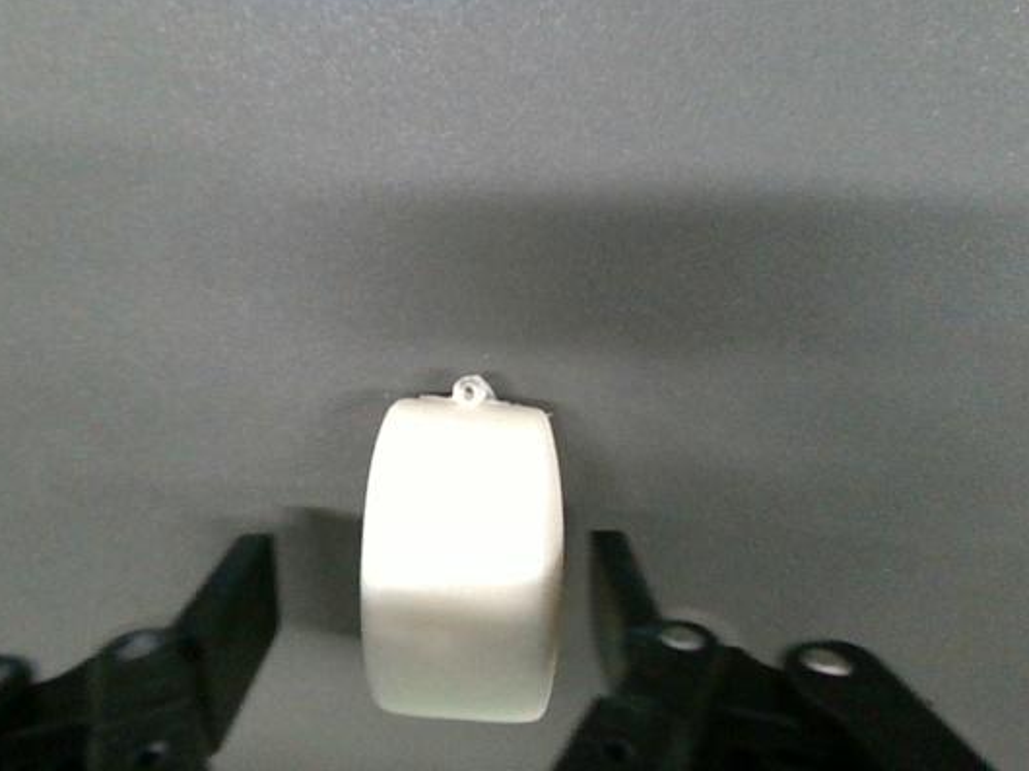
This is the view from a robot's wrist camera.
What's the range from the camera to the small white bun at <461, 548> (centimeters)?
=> 13.5 cm
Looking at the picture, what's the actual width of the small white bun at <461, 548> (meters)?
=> 0.037 m
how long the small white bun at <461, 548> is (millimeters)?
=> 65 mm
